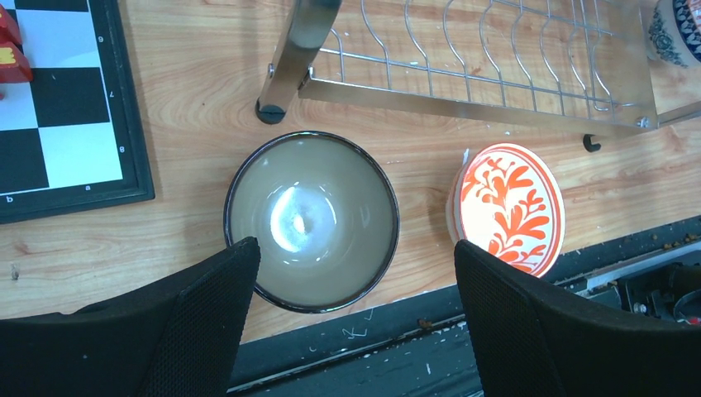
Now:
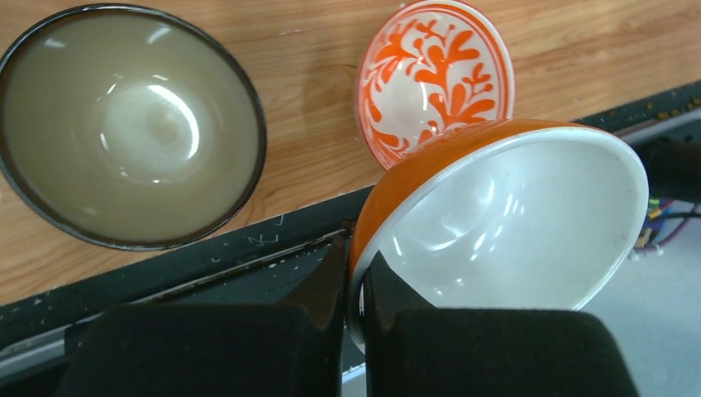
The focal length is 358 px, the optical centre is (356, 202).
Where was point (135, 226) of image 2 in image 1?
[291, 293]
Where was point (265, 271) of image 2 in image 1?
[360, 361]
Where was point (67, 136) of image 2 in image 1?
[249, 219]
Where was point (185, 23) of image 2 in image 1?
[356, 146]
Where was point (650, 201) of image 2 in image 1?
[683, 321]
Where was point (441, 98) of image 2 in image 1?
[502, 216]
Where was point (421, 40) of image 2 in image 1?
[488, 171]
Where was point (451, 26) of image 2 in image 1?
[512, 163]
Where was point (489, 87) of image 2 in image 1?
[543, 207]
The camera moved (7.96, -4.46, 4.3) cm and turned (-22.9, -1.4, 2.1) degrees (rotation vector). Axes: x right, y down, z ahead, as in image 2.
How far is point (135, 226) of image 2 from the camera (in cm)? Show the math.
Same point in image 1: (291, 293)
Lens distortion: small
Corrected for the turn = (291, 293) rotated by (22.9, 1.4, -2.1) degrees = (302, 150)
Disparity in x = 302 - 135 = 167 px
Pixels from centre = 302 - 356 = -54 px
Depth = (focal length * move right - pixels from centre * move ahead) / disparity = (358 * 7.96 - (-54) * 4.3) / 167 = (2849.68 - (-232.2)) / 167 = 3081.88 / 167 = 18.5 cm
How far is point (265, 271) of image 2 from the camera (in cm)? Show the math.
Same point in image 1: (360, 361)
Lens distortion: small
Corrected for the turn = (360, 361) rotated by (22.9, 1.4, -2.1) degrees = (371, 208)
Disparity in x = 371 - 265 = 106 px
Pixels from centre = 371 - 356 = 15 px
Depth = (focal length * move right - pixels from centre * move ahead) / disparity = (358 * 7.96 - 15 * 4.3) / 106 = (2849.68 - 64.5) / 106 = 2785.18 / 106 = 26.3 cm
